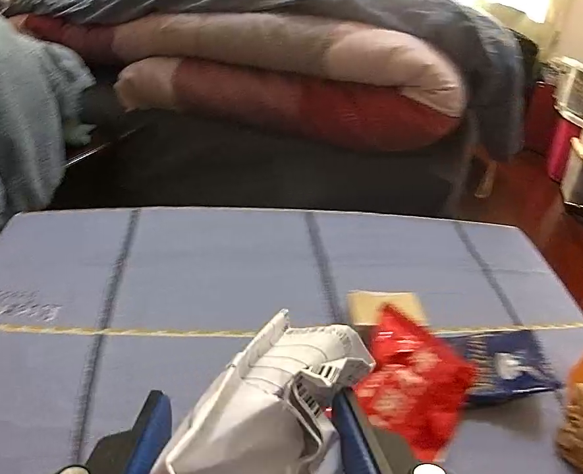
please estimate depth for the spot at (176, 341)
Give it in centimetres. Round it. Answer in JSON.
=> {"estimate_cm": 25}
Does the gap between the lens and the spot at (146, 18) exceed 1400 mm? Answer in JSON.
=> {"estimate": false}
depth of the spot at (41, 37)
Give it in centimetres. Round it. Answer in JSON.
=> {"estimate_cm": 72}
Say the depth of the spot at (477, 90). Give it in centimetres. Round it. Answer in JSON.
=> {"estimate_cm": 46}
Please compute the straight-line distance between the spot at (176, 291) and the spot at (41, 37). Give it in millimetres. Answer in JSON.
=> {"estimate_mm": 831}
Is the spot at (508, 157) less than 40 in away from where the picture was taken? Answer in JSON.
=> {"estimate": true}
